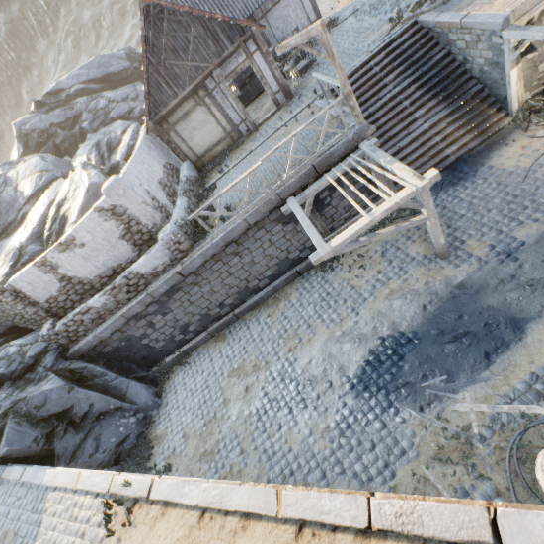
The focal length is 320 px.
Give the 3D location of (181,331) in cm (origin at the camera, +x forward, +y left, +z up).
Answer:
(1318, 379, -250)

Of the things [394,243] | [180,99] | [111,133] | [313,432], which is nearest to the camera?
[313,432]

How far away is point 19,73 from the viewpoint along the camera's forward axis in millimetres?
73759

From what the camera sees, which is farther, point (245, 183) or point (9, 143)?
point (9, 143)

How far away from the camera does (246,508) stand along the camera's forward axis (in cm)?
501

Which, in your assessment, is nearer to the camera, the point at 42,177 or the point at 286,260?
the point at 286,260

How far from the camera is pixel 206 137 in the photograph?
14890 millimetres

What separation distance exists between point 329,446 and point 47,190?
21.2 meters

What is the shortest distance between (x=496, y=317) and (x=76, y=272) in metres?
13.7

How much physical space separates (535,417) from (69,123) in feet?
110

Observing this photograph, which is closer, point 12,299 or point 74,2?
point 12,299

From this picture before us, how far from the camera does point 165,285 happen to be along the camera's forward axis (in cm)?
1177

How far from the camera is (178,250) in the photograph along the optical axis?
11272 millimetres

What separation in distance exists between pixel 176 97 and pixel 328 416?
1341 centimetres

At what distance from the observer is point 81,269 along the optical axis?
39.3ft

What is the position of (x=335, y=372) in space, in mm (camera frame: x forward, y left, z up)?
(9290, -1890, -3023)

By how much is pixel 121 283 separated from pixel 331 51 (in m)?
9.98

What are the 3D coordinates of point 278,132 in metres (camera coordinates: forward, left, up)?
(13.47, -0.30, 5.80)

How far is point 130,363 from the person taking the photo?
13.6 metres

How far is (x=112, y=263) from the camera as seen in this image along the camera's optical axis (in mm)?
12147

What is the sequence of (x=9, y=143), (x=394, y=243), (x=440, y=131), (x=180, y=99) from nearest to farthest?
(x=394, y=243) → (x=440, y=131) → (x=180, y=99) → (x=9, y=143)

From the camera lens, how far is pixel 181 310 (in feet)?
41.6

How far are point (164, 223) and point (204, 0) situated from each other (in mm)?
12843
